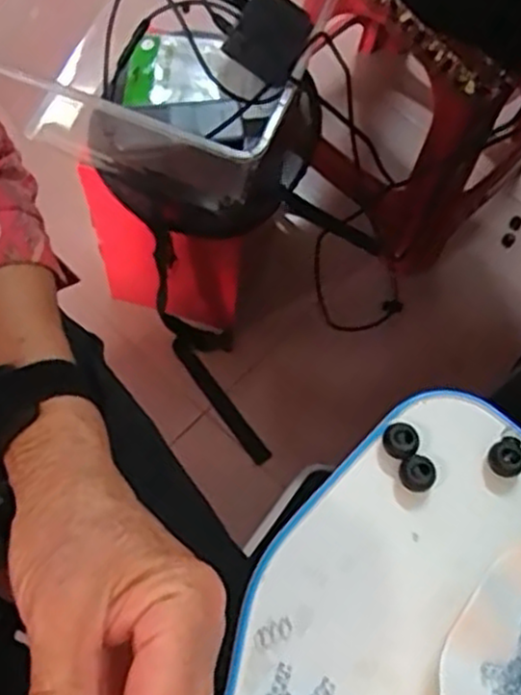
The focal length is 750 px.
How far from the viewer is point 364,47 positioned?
1325 millimetres

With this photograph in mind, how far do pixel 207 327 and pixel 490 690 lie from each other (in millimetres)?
785

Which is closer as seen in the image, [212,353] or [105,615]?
[105,615]

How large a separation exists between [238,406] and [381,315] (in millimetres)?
251

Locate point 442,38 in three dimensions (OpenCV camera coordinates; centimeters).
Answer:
(19.2, -32.6, 79.3)

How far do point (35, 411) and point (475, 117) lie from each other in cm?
65.7

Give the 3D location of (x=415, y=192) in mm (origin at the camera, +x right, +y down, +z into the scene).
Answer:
(187, -188, 912)

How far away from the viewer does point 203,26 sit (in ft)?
2.777

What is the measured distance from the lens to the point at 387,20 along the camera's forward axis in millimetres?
828

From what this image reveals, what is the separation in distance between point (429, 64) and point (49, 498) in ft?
2.314

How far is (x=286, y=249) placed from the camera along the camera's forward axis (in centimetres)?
120.8

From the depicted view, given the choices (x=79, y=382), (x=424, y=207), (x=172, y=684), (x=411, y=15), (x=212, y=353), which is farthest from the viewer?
(x=212, y=353)

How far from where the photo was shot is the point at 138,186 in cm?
80.2

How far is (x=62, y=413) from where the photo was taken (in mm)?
311

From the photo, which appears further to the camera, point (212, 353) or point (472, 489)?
point (212, 353)

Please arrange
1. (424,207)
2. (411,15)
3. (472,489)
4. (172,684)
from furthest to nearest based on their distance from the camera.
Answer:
(424,207), (411,15), (472,489), (172,684)

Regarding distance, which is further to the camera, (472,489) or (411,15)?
(411,15)

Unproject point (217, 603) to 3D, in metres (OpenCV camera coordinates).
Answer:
(-0.015, 0.088, 0.261)

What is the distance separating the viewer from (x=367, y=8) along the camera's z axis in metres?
0.844

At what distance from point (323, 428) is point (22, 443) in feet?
2.469

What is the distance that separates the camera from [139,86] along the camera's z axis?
2.752 ft

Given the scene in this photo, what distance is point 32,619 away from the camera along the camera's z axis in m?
0.251

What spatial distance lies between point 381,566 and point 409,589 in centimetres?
1.6
